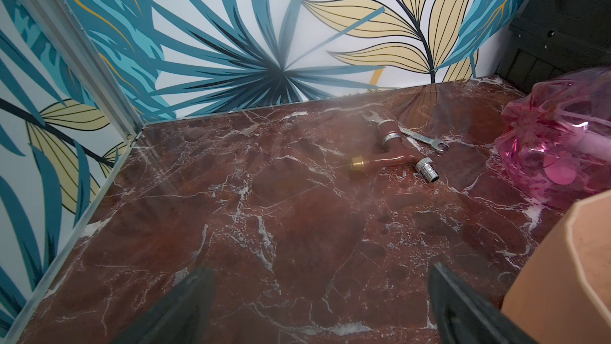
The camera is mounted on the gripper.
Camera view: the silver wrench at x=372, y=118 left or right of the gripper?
right
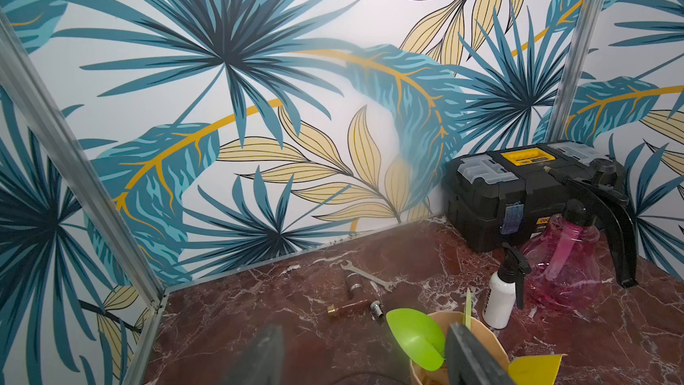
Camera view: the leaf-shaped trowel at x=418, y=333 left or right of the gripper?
right
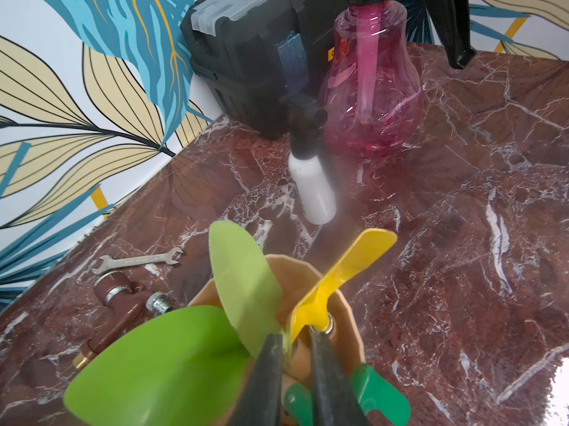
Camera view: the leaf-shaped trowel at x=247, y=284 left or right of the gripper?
left
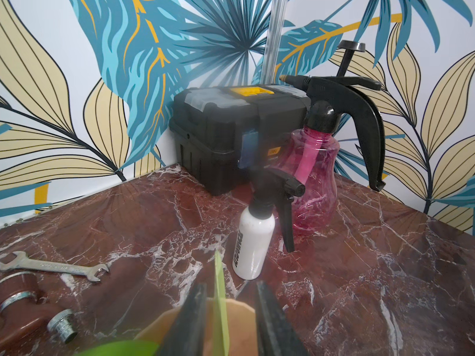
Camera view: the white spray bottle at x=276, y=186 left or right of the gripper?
right
